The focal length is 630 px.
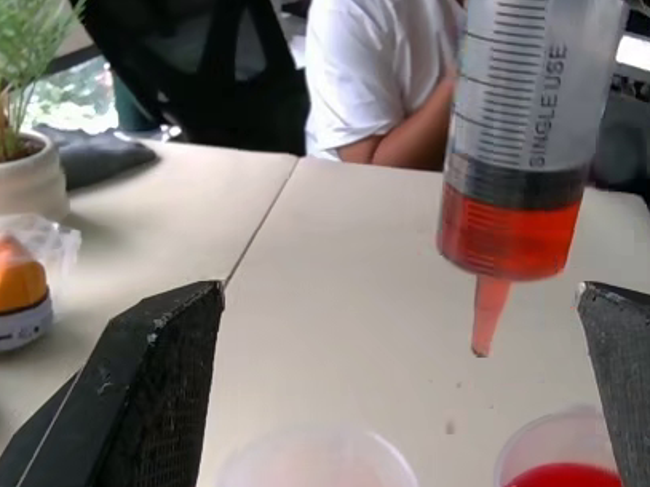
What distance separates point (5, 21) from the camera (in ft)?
1.40

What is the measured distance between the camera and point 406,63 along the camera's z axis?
3.024 feet

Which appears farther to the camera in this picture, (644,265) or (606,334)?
(644,265)

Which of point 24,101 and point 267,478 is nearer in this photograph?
point 267,478

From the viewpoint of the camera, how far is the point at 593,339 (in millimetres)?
99

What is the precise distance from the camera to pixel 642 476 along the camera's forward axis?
0.08 meters

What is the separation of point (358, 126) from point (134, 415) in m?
0.88

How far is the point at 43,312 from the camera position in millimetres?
417

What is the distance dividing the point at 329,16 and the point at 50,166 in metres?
0.52

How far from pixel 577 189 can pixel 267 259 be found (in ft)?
1.29

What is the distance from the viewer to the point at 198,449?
0.09m

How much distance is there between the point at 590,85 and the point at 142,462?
0.430 ft

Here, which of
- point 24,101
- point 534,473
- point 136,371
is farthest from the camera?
point 24,101

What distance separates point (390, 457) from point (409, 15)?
786 mm

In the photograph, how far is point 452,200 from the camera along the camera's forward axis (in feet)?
0.56

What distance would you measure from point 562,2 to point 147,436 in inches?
4.87

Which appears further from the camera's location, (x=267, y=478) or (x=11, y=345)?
(x=11, y=345)

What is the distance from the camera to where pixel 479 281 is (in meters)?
0.19

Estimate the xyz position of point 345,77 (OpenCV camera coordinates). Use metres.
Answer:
(0.030, -0.239, 0.912)

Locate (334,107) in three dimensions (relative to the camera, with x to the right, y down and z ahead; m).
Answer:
(0.014, -0.199, 0.930)

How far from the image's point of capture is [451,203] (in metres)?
0.17

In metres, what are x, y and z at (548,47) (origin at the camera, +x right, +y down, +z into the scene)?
(0.051, -0.045, 0.143)

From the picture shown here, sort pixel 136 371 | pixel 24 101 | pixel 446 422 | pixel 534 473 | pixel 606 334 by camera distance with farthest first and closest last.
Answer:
pixel 24 101
pixel 446 422
pixel 534 473
pixel 606 334
pixel 136 371
